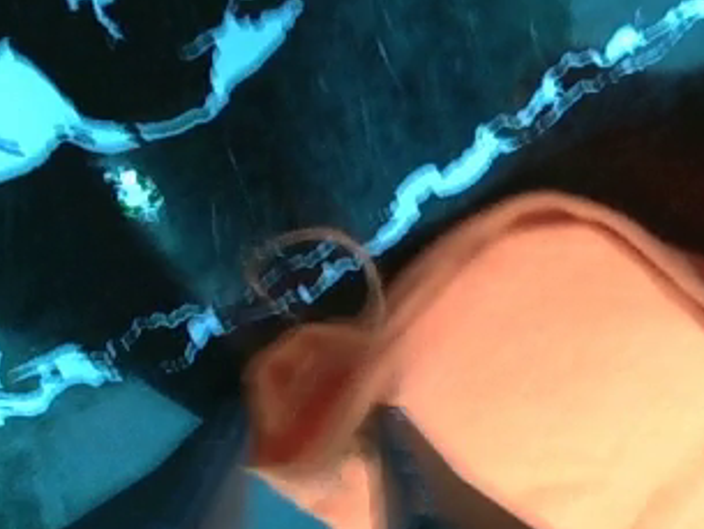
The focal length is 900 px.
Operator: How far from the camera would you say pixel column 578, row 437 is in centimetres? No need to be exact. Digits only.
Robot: 19
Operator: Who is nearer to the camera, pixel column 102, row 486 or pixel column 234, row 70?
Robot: pixel column 234, row 70
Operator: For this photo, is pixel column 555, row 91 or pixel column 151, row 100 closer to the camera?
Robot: pixel column 151, row 100
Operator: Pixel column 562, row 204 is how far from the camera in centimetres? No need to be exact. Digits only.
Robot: 14
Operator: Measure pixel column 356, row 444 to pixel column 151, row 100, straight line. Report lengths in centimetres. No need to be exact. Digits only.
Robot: 7
